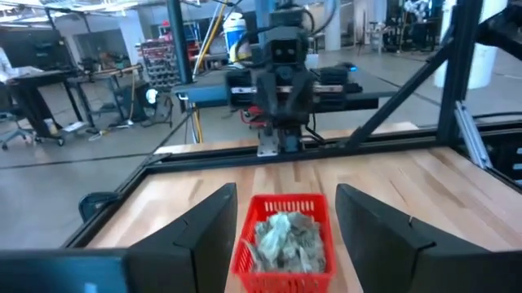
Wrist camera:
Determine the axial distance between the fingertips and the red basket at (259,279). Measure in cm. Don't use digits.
Twelve centimetres.
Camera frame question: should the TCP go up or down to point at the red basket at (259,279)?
Down.
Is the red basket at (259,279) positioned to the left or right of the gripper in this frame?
Left.
